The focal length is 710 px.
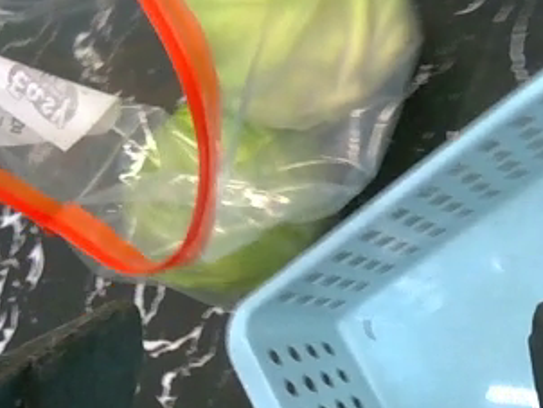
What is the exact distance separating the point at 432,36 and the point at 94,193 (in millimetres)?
187

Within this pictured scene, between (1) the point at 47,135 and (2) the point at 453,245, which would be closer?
(1) the point at 47,135

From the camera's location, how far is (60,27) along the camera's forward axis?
49.3cm

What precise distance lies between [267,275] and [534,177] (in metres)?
0.131

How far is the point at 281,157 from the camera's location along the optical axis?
0.279 m

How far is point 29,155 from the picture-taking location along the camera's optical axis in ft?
0.894

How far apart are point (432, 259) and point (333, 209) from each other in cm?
7.1

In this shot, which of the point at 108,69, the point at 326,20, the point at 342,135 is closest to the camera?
the point at 326,20

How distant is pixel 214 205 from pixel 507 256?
0.465 ft

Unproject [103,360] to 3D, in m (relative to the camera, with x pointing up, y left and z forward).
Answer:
(-0.028, 0.029, 0.129)

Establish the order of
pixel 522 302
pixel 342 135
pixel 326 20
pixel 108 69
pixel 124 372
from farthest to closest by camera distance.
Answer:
1. pixel 108 69
2. pixel 522 302
3. pixel 342 135
4. pixel 326 20
5. pixel 124 372

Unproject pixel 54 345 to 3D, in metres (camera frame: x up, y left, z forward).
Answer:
(-0.022, 0.033, 0.115)

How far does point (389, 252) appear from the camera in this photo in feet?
1.044

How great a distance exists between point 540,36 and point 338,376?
0.621 ft

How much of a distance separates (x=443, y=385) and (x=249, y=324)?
101mm

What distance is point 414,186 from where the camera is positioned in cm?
27.1

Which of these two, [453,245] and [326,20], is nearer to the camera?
[326,20]

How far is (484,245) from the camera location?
0.325 metres

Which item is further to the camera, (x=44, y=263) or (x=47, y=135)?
(x=44, y=263)

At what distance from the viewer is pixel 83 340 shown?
12.2cm

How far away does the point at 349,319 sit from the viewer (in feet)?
1.163

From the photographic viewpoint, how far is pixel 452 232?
0.326 metres

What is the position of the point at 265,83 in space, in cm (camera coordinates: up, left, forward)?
(4.3, 0.2, 25.9)
